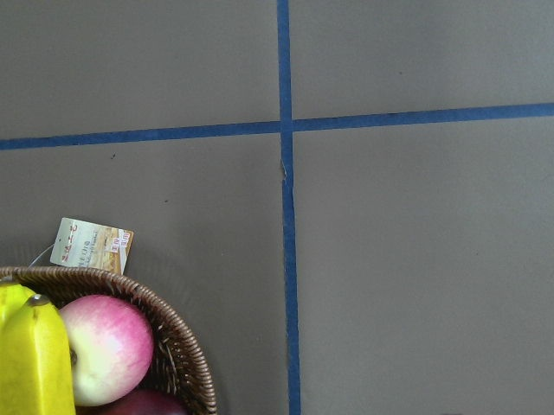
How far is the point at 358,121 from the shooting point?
33.4 centimetres

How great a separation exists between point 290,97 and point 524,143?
0.625ft

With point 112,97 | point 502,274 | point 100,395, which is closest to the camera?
point 100,395

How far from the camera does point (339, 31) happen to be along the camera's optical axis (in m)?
0.336

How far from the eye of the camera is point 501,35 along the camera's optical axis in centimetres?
31.8

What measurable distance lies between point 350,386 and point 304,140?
21.1cm

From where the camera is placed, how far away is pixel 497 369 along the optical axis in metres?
0.318

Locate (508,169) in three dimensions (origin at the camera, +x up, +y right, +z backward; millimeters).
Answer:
(29, 183, -317)

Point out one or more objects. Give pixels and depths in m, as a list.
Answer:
- pink apple (99,346): 0.282 m

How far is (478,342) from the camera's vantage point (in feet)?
1.049

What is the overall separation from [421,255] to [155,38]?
29.9 cm

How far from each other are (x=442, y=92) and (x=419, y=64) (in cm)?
3.0

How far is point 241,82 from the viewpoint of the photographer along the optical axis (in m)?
0.348

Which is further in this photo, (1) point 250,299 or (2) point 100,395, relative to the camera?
(1) point 250,299

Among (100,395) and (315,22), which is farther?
(315,22)

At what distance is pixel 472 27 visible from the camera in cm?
32.1

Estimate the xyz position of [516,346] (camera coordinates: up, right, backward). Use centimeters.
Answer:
(-11.1, 18.9, -31.6)

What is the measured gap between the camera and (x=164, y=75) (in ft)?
1.175
